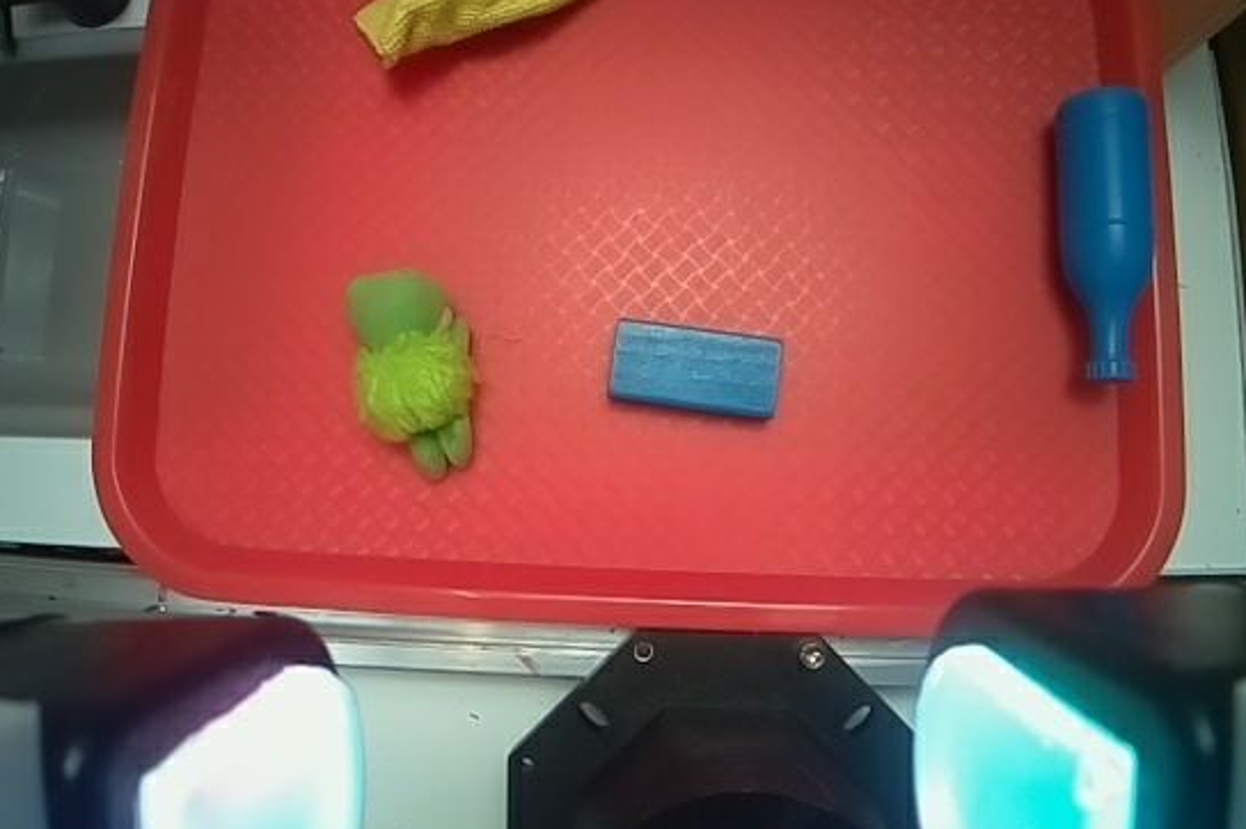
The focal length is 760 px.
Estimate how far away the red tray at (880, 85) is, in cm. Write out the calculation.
Physical size ≈ 42.3 cm
Opposite edges: (121, 225), (1174, 263)
Size in pixels = √((1174 - 121)² + (263 - 225)²) = 1054 px
Distance from the camera = focal length · physical size / size in pixels = 760 · 42.3 / 1054 = 30.5 cm
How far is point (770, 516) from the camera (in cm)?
29.6
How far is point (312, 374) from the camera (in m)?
0.30
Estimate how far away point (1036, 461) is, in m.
0.30
